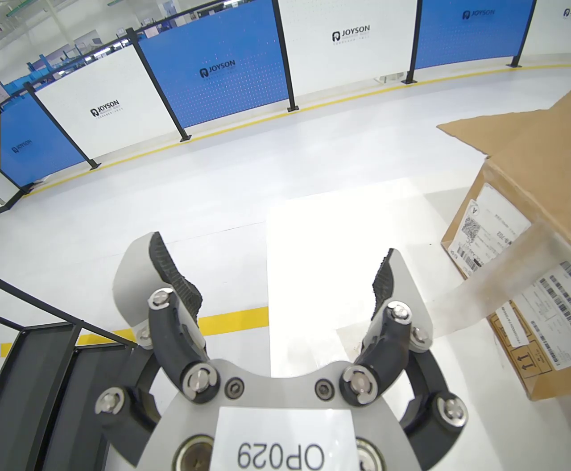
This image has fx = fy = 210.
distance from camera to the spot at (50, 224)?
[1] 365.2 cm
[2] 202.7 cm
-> [2] 202.7 cm
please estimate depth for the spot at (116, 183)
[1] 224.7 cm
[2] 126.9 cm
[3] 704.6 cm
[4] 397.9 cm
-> [1] 224.7 cm
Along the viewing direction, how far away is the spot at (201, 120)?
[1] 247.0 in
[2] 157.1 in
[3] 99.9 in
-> [3] 99.9 in
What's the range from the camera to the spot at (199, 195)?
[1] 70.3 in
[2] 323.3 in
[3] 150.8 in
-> [1] 70.3 in
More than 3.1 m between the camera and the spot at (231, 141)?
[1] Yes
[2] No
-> [2] No
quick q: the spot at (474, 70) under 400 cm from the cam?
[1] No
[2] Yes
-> [2] Yes
